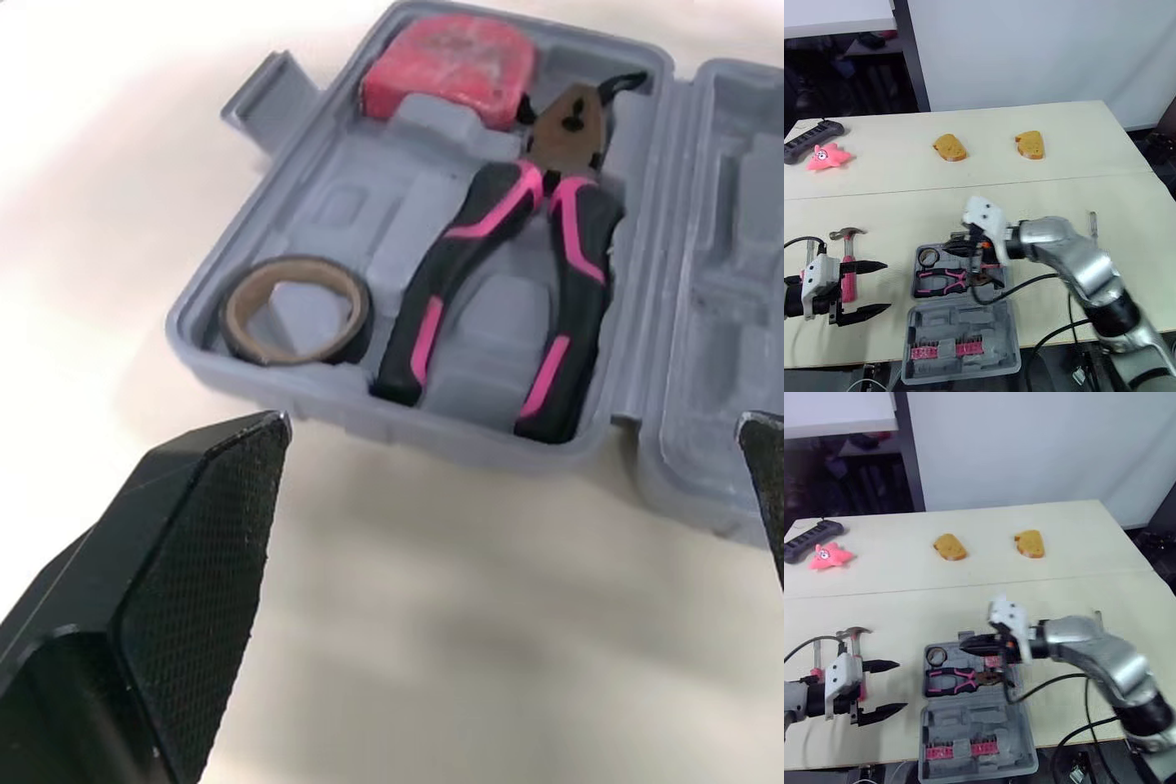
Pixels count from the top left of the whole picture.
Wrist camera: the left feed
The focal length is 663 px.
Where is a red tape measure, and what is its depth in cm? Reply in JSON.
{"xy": [450, 85], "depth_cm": 23.8}
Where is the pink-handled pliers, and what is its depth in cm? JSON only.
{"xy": [582, 259], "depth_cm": 19.8}
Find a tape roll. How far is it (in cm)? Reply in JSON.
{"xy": [301, 309], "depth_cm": 19.1}
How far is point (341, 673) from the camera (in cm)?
15.7
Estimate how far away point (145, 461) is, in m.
0.075
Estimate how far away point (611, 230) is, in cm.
20.8
